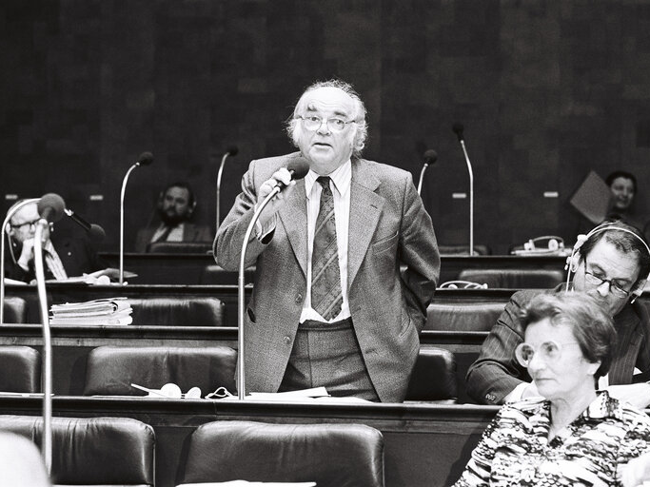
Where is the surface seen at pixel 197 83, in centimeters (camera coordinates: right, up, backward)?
(-101, 127, -1734)

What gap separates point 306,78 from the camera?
1711cm

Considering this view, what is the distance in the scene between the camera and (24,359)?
6.49 m

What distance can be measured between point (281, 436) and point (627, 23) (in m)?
12.0

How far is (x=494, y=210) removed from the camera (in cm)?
1686

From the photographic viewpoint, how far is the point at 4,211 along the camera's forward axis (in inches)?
689

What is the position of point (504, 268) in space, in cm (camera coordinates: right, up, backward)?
(95, -13, -1154)

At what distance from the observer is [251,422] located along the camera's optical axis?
5215 mm

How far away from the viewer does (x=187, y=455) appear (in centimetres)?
530

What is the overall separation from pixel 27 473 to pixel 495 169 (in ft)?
47.1

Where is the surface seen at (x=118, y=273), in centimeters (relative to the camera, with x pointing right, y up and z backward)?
(-113, -16, -1195)

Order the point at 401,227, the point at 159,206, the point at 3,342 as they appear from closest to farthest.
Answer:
the point at 401,227 < the point at 3,342 < the point at 159,206

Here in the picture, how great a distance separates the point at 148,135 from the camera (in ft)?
57.1

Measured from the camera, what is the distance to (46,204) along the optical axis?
188 inches

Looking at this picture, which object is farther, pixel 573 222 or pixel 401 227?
pixel 573 222

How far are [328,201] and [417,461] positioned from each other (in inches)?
52.4

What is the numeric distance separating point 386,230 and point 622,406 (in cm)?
204

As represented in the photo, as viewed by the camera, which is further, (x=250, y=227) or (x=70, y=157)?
(x=70, y=157)

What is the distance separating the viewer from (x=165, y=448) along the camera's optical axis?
5.41 meters

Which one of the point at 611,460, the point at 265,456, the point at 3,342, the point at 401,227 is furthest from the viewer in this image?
the point at 3,342

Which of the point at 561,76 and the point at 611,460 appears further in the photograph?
the point at 561,76

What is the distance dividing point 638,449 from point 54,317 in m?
4.43

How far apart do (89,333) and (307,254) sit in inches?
72.6
